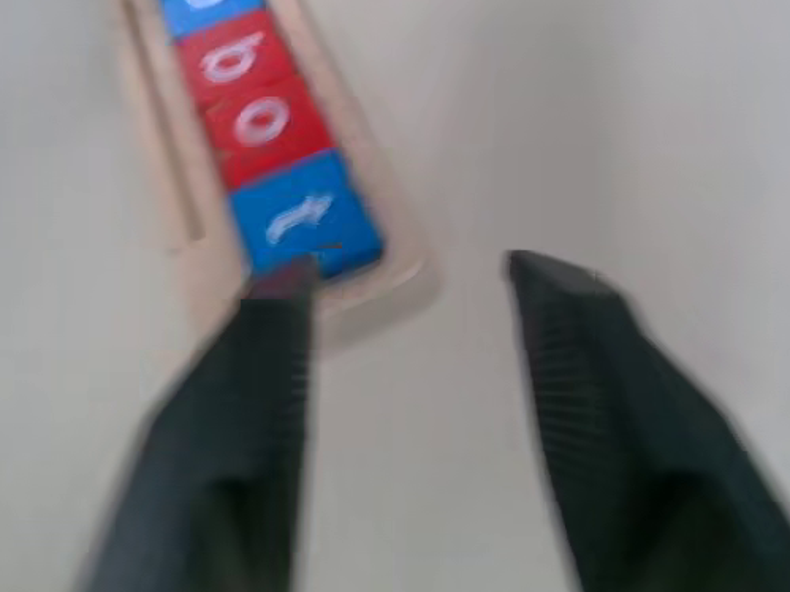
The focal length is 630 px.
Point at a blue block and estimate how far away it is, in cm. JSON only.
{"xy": [306, 208], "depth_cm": 15.8}
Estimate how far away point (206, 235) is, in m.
0.164
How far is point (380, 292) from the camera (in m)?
0.151
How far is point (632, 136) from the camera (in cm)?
16.6
